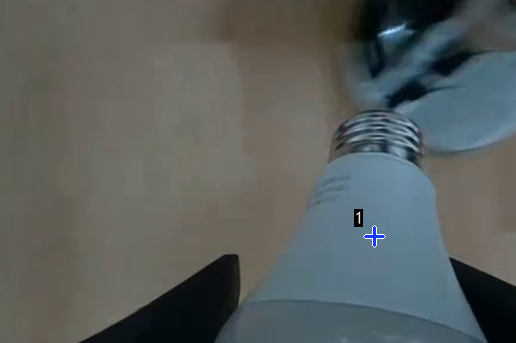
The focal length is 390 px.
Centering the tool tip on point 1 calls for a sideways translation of 0.004 m to the right.
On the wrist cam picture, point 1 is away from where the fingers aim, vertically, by 0.024 m up.
